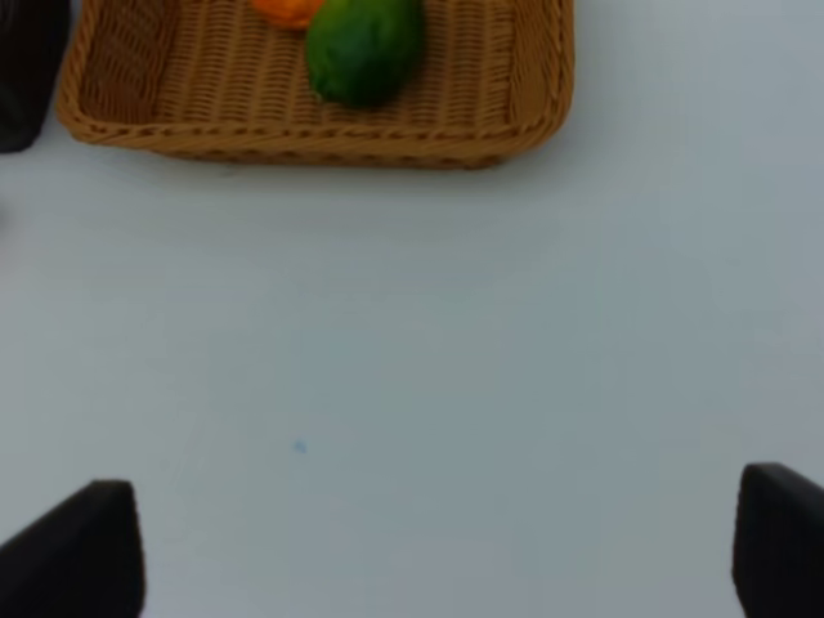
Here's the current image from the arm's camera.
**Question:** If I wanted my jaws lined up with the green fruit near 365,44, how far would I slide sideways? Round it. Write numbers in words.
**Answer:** Left by three centimetres.

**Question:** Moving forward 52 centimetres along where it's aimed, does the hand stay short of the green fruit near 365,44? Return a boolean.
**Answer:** False

